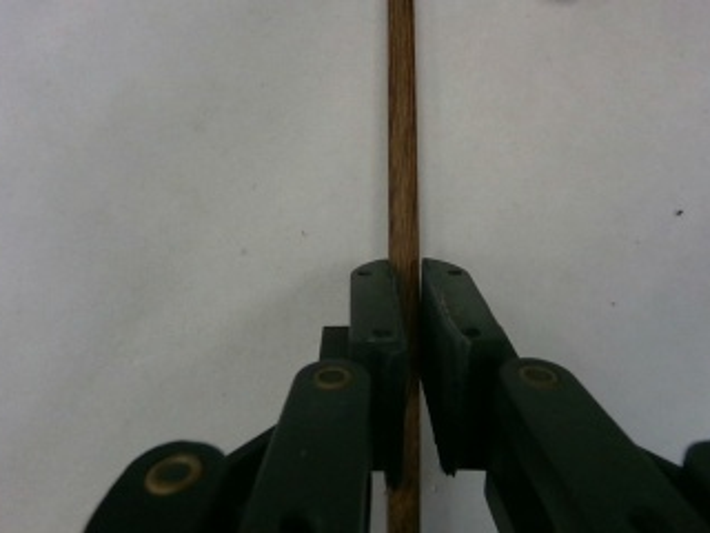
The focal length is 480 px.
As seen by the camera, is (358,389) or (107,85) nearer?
(358,389)

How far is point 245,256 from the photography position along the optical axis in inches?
4.44

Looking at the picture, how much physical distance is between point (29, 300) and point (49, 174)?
3.0 cm

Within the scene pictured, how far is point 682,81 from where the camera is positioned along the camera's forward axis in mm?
117

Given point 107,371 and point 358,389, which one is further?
point 107,371

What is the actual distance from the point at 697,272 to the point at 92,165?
14.6 cm

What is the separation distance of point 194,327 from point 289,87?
0.200ft

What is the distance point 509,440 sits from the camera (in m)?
0.06

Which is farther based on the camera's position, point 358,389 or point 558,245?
point 558,245

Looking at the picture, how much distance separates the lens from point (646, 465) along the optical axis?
0.05 meters

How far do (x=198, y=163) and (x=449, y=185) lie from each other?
0.06 meters

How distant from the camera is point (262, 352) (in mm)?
111

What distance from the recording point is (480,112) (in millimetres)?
116

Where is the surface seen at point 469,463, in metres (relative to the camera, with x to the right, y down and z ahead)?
(0.017, 0.030, 0.072)

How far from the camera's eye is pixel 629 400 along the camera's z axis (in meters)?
0.11

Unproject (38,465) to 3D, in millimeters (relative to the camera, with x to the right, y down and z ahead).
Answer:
(-70, 44, 108)

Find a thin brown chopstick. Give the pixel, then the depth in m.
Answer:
(402,134), 0.113 m

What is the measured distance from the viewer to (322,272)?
4.43 inches
